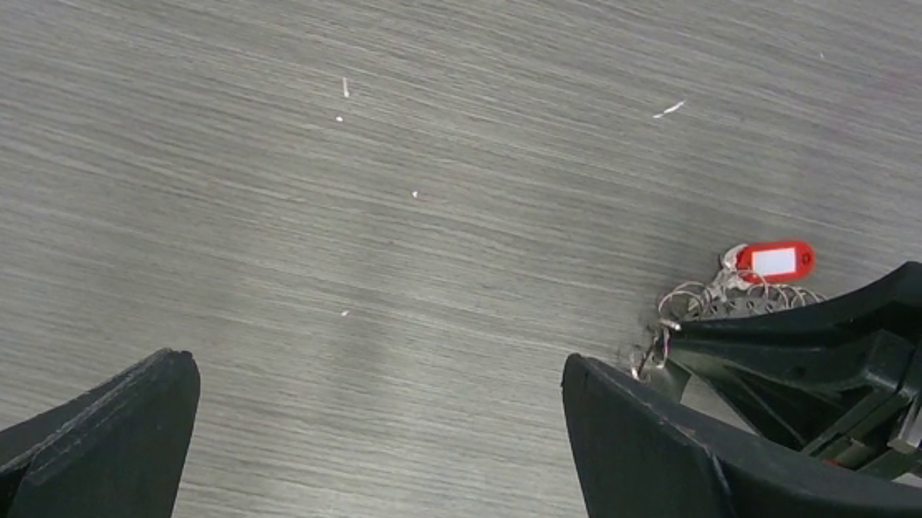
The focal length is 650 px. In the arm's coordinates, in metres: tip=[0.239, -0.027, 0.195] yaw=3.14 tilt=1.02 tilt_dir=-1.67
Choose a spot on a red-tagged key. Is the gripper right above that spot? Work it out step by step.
Red-tagged key: at (777, 263)
Where the gripper would land: (324, 370)
Offset right in the image ≈ 0.258 m
Offset up in the image ≈ 0.059 m
Image right, in the arm's axes = (cos(yaw), sin(yaw)) = (cos(3.14), sin(3.14)) = (-1.000, 0.002)
Image up, in the arm's axes = (-sin(yaw), cos(yaw)) = (-0.002, -1.000)
Move = offset right * image right + offset up * image up = 0.258 * (-1.000, 0.002) + 0.059 * (-0.002, -1.000) = (-0.258, -0.058) m
Goal = tip + move = (0.239, -0.027) + (-0.258, -0.058) = (-0.019, -0.085) m
Distance to move = sqrt((-0.258)^2 + (-0.058)^2) = 0.264 m
Lined up (within 0.02 m)? 0.264 >= 0.02, so no
